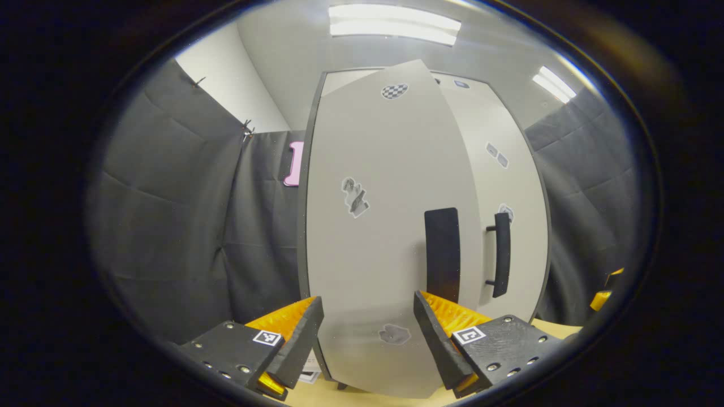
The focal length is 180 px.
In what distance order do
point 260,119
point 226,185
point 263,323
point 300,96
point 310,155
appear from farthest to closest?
point 300,96 > point 260,119 > point 226,185 > point 310,155 > point 263,323

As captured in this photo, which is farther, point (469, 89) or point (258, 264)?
point (258, 264)

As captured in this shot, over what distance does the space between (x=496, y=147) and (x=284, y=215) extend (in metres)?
0.992

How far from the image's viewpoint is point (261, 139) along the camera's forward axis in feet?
3.413

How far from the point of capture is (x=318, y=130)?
34.1cm

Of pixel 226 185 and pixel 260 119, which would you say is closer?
pixel 226 185

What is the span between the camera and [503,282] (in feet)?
0.598

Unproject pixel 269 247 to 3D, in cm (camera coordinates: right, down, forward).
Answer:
(-49.9, 25.1, 85.2)

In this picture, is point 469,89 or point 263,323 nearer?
point 263,323

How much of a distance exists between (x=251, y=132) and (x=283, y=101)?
4.880 ft

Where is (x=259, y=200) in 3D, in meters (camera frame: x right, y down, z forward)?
(-0.593, -0.037, 0.915)

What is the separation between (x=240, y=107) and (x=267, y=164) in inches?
43.75

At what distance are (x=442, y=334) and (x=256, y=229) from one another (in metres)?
1.008

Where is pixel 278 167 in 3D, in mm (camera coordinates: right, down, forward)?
(-525, -276, 1015)

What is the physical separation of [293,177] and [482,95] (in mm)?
1043

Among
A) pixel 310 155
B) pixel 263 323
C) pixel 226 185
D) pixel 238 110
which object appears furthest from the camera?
pixel 238 110

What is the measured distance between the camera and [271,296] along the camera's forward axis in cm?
76.1

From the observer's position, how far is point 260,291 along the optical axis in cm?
74.9

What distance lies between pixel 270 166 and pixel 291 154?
169 mm

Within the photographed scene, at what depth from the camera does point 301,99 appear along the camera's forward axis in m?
2.038

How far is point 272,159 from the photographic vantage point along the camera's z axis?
102.0 cm

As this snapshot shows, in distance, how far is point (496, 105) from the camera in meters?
0.329

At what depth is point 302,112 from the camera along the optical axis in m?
2.310
